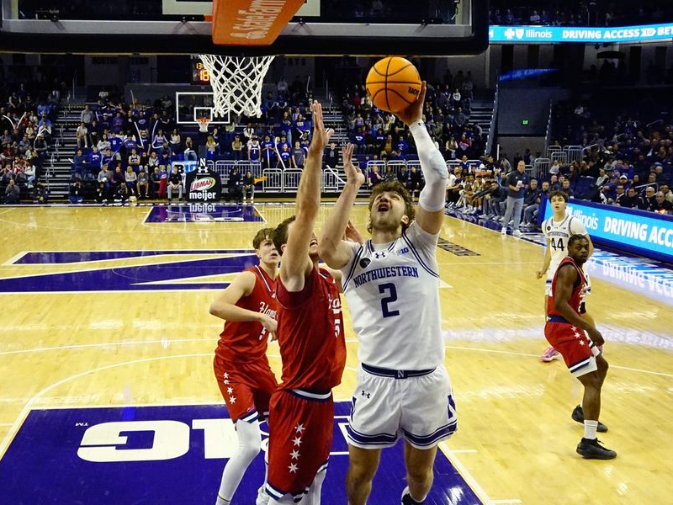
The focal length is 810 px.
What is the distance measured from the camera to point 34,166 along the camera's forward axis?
2799 centimetres

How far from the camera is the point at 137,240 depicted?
17.7m

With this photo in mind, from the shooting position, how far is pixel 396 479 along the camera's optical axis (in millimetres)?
5593

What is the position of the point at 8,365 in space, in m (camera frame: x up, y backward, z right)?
(-1.16, -8.31, -3.37)

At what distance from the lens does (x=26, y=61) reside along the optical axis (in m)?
35.8

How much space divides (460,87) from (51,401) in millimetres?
30438

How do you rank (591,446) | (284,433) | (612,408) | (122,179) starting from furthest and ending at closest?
(122,179), (612,408), (591,446), (284,433)

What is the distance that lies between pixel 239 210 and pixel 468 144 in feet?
35.0

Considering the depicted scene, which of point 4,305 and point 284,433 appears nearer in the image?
point 284,433

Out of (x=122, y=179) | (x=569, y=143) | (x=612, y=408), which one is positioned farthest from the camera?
(x=569, y=143)

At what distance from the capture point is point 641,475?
5.71 m

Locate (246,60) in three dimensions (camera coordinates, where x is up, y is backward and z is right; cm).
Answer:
(285, -1202, -134)

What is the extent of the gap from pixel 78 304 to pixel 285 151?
18.1 m

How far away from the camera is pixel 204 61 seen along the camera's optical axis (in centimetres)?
1166

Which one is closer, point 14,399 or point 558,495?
point 558,495

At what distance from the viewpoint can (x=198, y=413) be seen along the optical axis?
22.3 ft

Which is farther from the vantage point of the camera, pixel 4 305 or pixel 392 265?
pixel 4 305

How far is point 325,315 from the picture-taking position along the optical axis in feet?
13.1

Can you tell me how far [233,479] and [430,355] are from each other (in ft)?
4.89

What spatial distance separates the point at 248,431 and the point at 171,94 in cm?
3041

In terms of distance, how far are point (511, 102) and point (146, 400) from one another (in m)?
30.8

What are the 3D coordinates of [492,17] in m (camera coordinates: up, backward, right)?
(9.91, -34.24, 6.57)

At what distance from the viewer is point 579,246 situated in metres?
6.37
